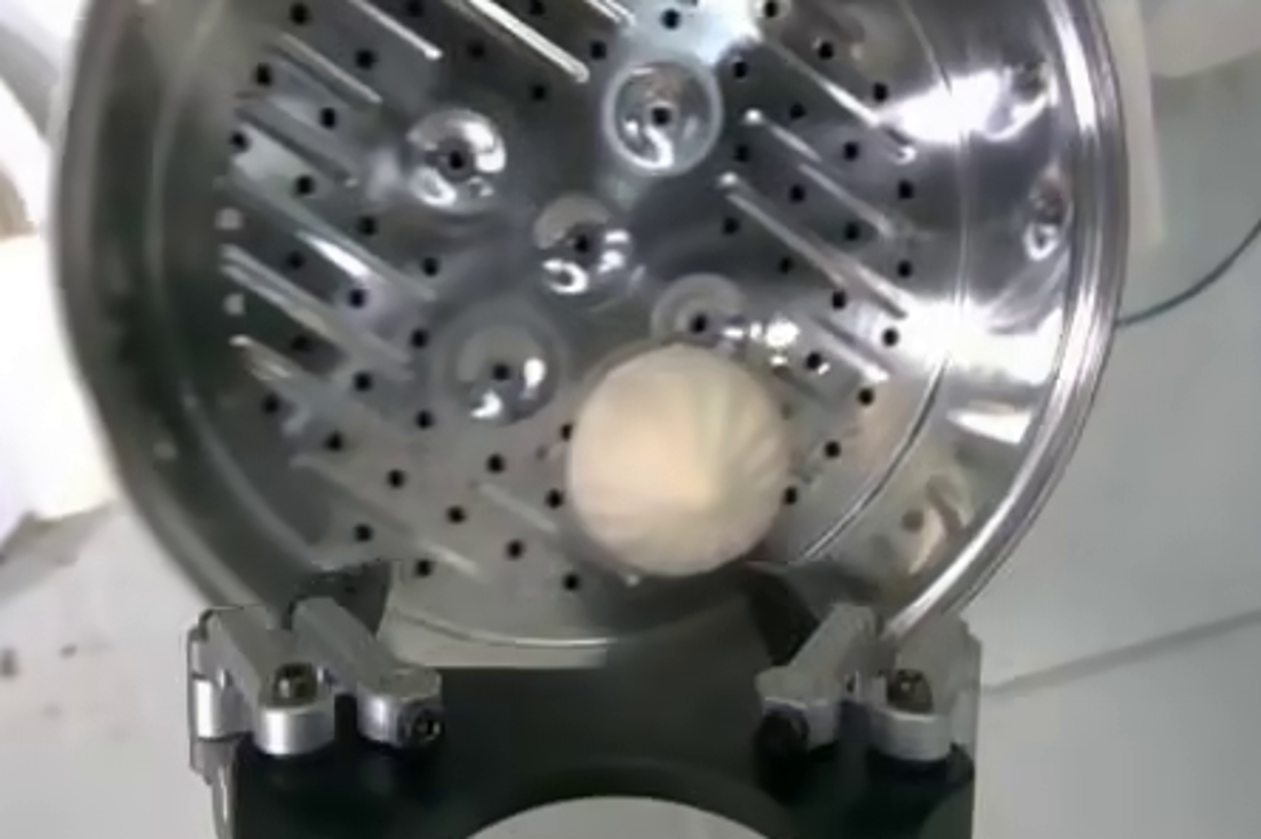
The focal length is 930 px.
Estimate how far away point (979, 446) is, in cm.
30.2
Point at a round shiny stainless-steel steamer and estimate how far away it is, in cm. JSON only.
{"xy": [536, 106], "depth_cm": 31.1}
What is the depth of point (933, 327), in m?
0.339
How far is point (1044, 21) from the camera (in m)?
0.265
